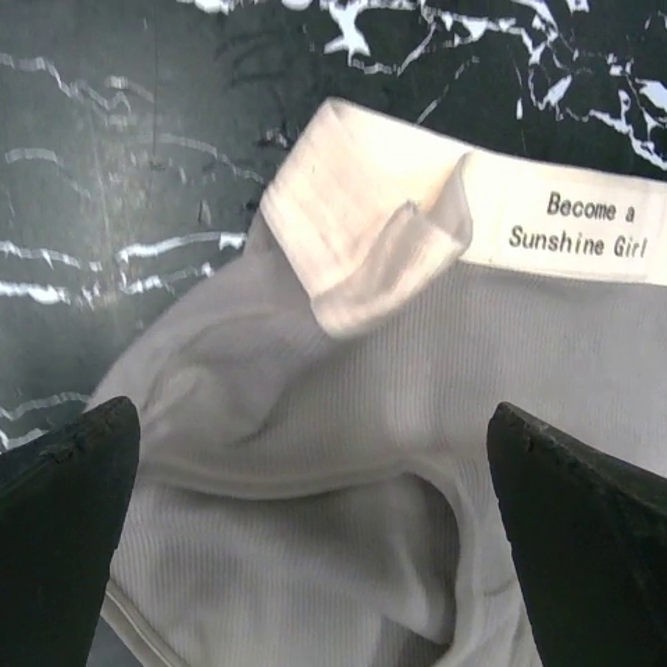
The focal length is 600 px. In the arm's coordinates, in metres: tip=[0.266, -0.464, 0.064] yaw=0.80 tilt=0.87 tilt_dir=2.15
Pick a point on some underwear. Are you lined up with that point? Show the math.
Underwear: pixel (317, 556)
Where the gripper would land if it went straight down: (281, 391)
Gap right in the picture: about 0.012 m
Gap up in the picture: about -0.055 m
Picture right, in the arm's axes = (cos(yaw), sin(yaw)) = (cos(0.80), sin(0.80)) = (0.697, 0.717)
Picture up, in the arm's axes = (-sin(yaw), cos(yaw)) = (-0.717, 0.697)
Move = gap right * picture right + gap up * picture up = 0.012 * (0.697, 0.717) + (-0.055) * (-0.717, 0.697) = (0.048, -0.030) m
Goal = tip + move = (0.266, -0.464) + (0.048, -0.030) = (0.314, -0.494) m
Length of the move = sqrt(0.048^2 + (-0.030)^2) = 0.057 m
Lined up (within 0.02 m)? 0.057 >= 0.02, so no
